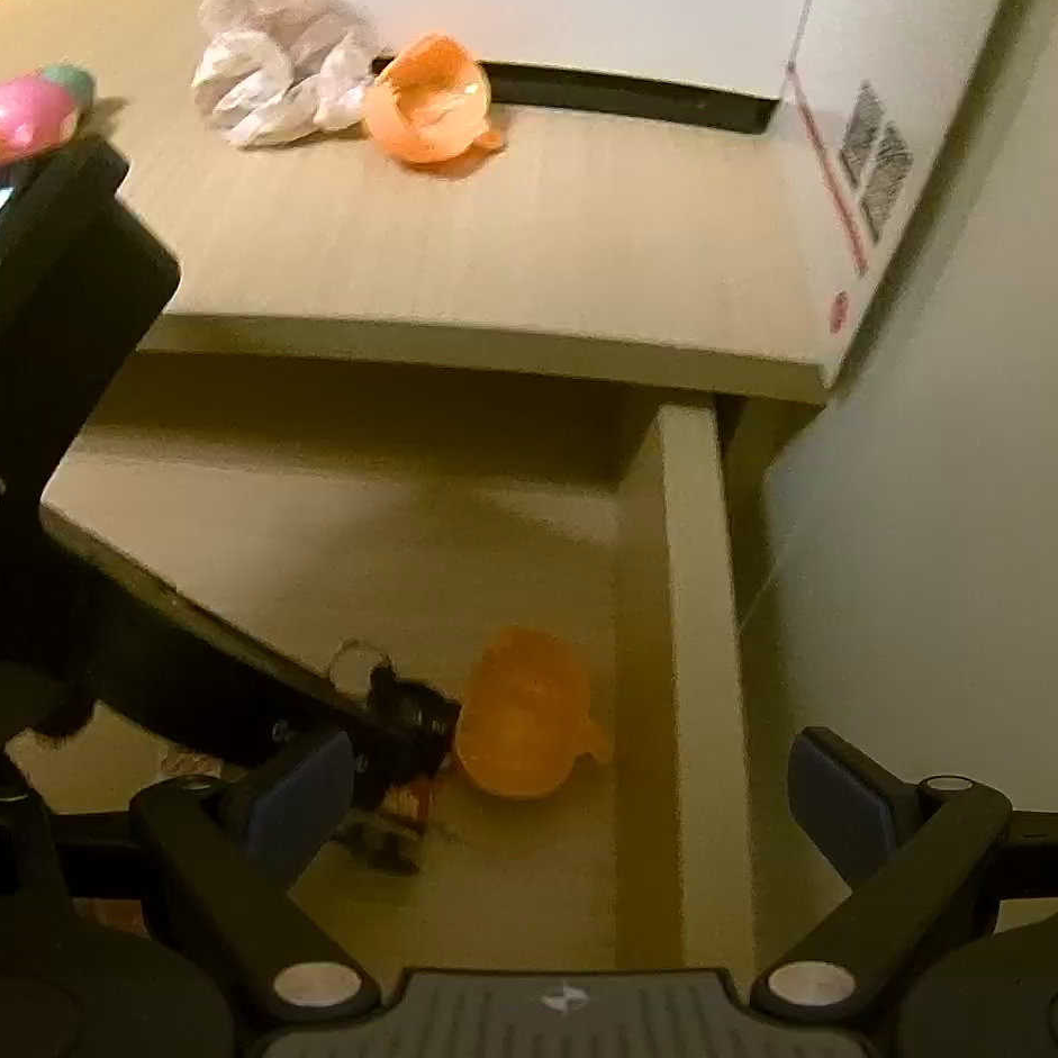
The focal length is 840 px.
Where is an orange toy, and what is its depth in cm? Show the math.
Location: (526, 726)
Endpoints: (501, 631), (543, 795)
Span in the image = sqrt((543 - 501)^2 + (795 - 631)^2) = 169 px
Real span: about 5.6 cm
Distance = focal length * real span / span in the image = 840 * 5.6 / 169 = 27.8 cm
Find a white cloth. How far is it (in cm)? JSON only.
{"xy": [282, 72], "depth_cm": 25.6}
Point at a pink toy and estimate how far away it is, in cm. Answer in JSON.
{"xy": [20, 118], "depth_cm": 24.1}
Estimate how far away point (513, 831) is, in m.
0.261
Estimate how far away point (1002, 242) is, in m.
0.161
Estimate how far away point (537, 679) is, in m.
0.269
